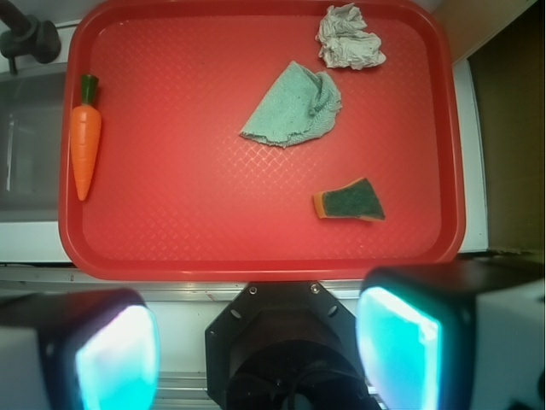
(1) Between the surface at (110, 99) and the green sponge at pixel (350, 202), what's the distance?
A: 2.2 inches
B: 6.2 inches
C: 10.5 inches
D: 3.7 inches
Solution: C
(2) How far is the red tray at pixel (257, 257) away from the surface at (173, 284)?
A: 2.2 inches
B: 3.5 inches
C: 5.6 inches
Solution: B
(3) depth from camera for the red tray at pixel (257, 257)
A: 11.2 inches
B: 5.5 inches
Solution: A
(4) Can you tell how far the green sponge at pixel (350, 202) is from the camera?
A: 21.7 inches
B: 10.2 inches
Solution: B
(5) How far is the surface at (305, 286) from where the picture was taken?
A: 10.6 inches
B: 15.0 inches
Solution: A
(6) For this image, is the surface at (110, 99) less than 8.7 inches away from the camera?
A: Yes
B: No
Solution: B
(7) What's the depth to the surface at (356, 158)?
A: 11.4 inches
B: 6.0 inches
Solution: A
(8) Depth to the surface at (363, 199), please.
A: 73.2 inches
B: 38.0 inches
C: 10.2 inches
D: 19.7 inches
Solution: C
